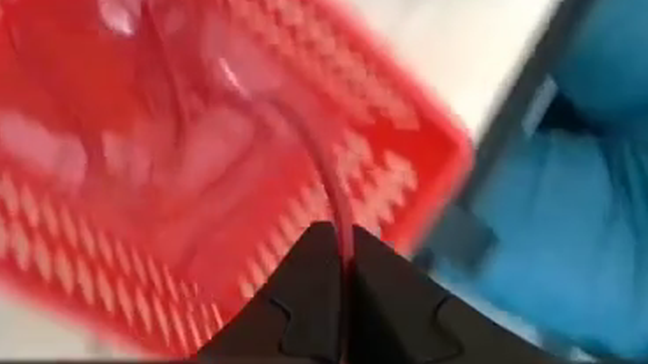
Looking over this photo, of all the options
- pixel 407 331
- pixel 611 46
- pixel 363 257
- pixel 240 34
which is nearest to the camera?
pixel 407 331

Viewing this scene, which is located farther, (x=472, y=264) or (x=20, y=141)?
(x=472, y=264)

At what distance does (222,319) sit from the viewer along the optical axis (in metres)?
0.214

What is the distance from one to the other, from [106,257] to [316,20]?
10.2cm

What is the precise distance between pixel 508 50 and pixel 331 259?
0.656ft

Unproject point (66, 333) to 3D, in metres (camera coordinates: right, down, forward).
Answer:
(-0.095, 0.056, 0.206)

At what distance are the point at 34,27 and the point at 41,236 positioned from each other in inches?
2.57

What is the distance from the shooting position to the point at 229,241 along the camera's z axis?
0.721ft

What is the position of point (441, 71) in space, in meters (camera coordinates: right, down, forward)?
(0.049, -0.048, 0.245)

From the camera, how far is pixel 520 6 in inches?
9.98

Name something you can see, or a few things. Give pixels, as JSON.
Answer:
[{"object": "red rubber band", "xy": [340, 224]}]

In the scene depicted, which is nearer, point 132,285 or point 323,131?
point 132,285

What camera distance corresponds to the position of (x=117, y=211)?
19.8 cm

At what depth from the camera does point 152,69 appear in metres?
0.189

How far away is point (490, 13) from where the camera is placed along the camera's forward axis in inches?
9.74

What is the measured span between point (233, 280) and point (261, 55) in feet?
0.288

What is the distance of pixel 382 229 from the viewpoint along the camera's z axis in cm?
19.6

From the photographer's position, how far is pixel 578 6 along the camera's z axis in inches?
10.59
